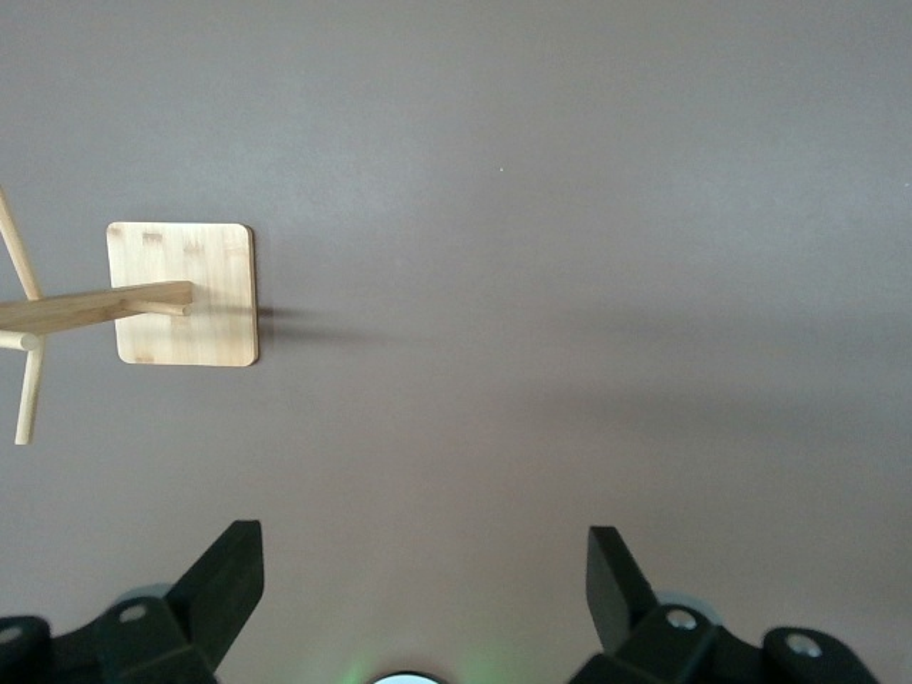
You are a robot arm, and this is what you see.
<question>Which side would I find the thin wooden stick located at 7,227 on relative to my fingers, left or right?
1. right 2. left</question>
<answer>2</answer>
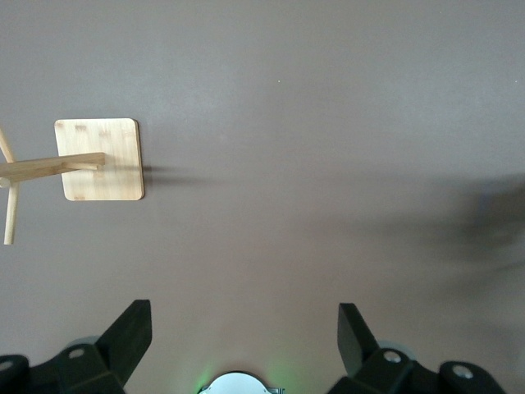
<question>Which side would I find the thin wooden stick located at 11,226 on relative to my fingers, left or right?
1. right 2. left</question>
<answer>2</answer>
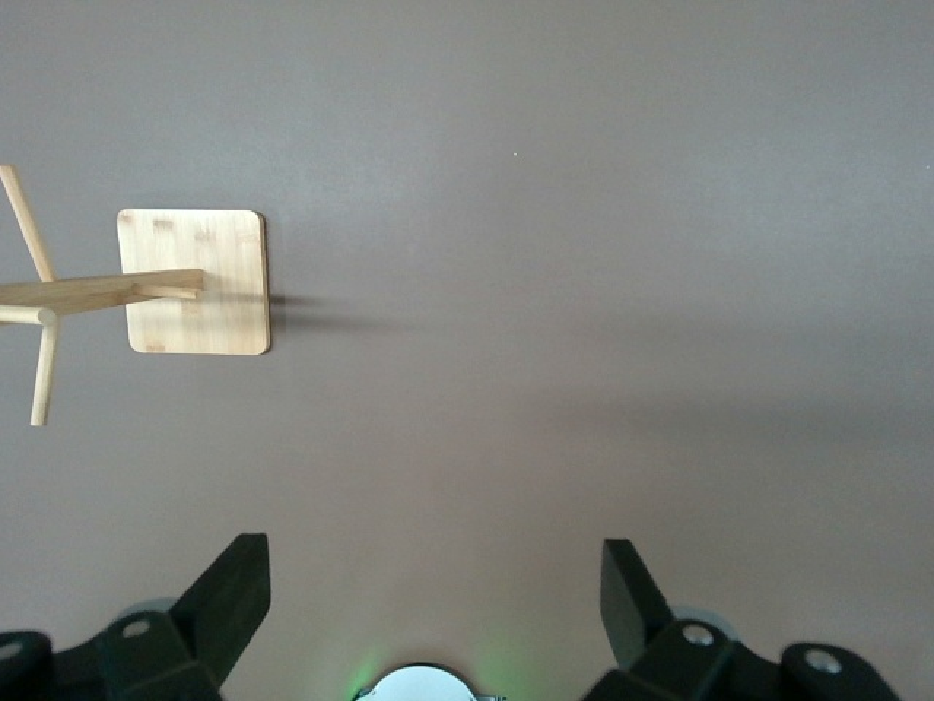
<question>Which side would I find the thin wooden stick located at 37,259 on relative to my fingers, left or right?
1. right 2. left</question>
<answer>2</answer>
